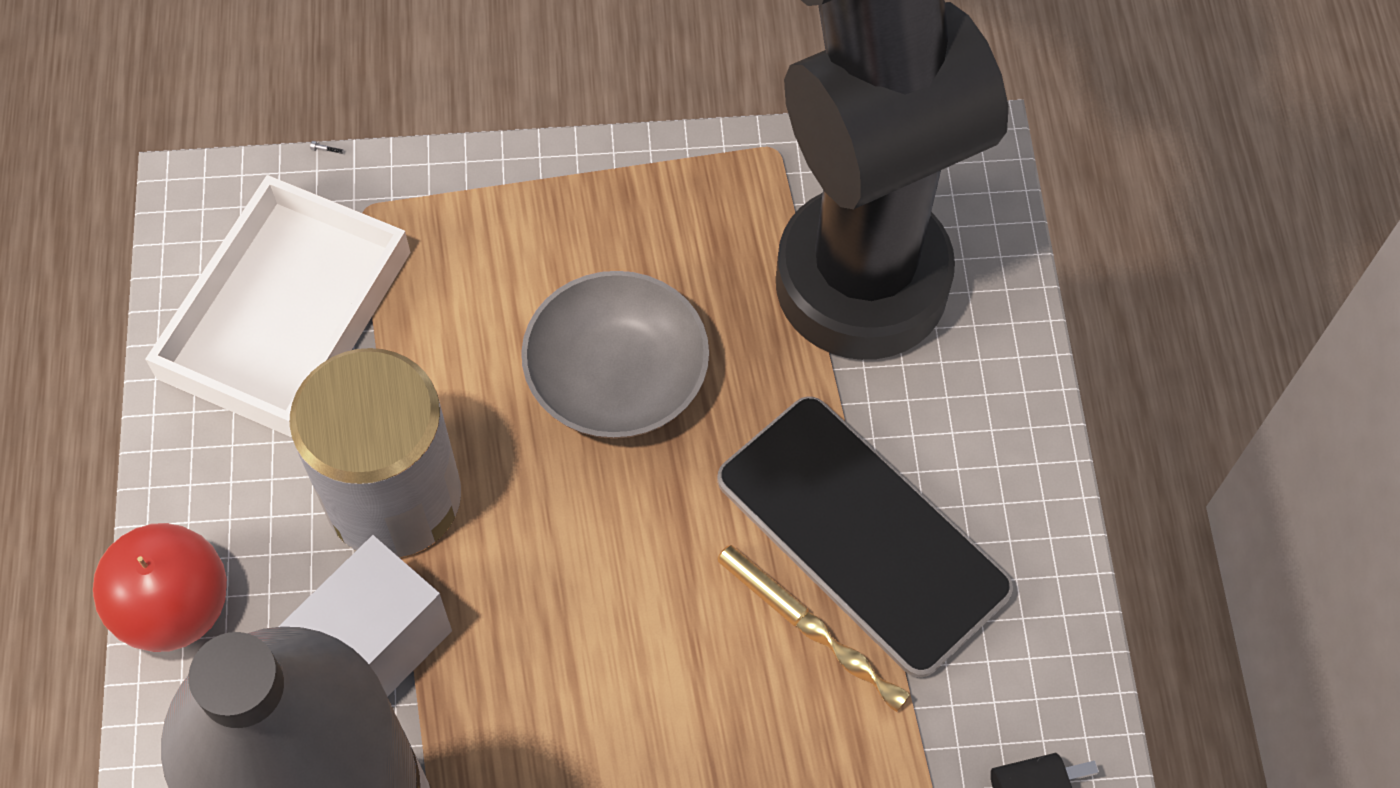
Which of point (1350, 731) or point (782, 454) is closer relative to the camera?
point (782, 454)

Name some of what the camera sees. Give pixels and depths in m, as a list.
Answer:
- tray [278, 302]: 1.050 m
- phone [865, 536]: 0.986 m

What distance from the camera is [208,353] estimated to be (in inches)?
40.76

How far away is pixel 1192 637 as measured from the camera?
1743 millimetres

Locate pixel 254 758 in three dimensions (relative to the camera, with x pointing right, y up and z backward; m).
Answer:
(-0.160, -0.131, -0.657)

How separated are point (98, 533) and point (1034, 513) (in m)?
1.089

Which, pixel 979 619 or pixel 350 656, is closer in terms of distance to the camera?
pixel 350 656

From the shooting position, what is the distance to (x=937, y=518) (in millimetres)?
991

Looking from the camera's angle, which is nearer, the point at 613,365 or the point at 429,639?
the point at 429,639

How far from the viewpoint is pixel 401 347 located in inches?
41.02

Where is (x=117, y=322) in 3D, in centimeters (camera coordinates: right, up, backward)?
(-59.7, 7.3, -187.8)

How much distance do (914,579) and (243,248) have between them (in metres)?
0.429

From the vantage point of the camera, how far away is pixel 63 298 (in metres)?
1.890

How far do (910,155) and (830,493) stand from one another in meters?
0.210

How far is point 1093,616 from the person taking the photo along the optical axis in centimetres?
97.9

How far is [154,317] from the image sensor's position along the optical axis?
1052 mm

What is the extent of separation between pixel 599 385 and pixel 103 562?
280 millimetres

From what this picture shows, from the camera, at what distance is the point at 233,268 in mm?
1058
